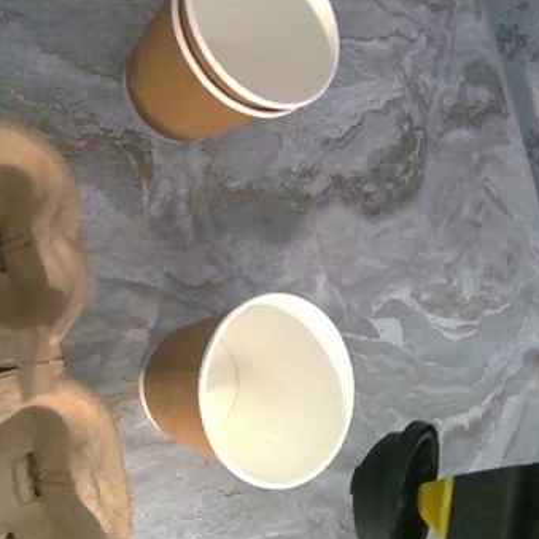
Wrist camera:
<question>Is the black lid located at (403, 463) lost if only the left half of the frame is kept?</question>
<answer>Yes.</answer>
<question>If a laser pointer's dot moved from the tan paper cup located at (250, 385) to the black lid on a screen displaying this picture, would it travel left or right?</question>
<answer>Right.</answer>
